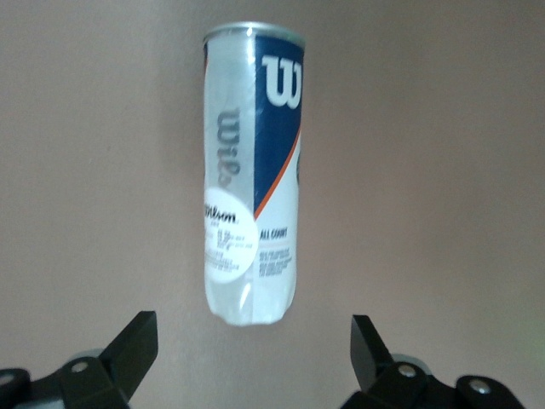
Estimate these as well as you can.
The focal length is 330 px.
[request] What gripper opening do I need for the can, in cm?
[reply] Approximately 6.7 cm
[request] Can you estimate how long the can is, in cm?
[reply] Approximately 21.1 cm
[request] How much distance separates the camera from the can, in cm?
[reply] Approximately 21.5 cm
